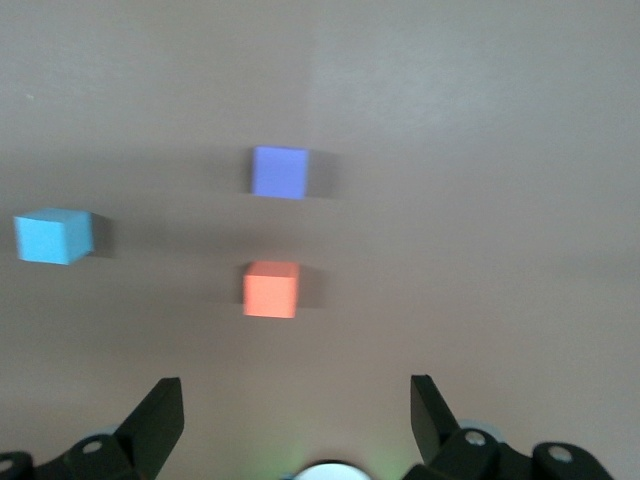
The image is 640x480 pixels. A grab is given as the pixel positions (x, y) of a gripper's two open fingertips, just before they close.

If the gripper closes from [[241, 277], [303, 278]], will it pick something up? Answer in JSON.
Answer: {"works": true}

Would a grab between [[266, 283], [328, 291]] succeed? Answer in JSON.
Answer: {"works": false, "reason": "finger_hits_object"}

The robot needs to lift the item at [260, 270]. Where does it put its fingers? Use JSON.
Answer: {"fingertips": [[243, 285], [302, 289]]}

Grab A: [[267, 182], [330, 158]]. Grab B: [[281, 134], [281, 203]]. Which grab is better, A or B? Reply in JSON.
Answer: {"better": "B", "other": "finger_hits_object"}

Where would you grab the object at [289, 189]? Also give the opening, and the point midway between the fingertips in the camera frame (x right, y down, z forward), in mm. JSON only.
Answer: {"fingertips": [[250, 167], [314, 173]], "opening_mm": 82, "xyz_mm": [-52, -92, 502]}

